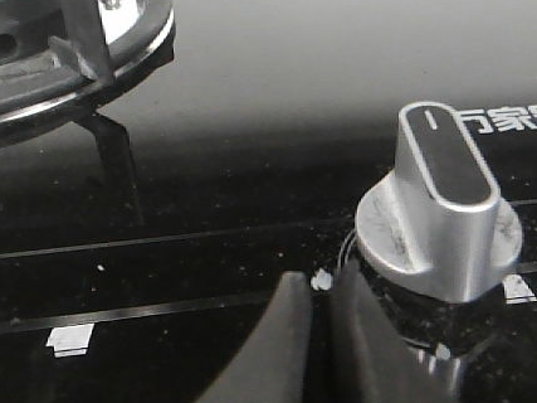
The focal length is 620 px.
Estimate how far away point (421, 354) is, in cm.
14.4
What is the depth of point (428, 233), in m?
0.140
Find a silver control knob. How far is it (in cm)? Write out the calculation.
Location: (439, 232)
Edges: (411, 290), (476, 147)
Span in the image = √((476 − 411)² + (290 − 147)²) = 157 px
True span ≈ 3.7 cm
Distance from the camera = focal length × true span / span in the image = 620 × 3.7 / 157 = 14.6 cm
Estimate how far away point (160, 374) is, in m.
0.143
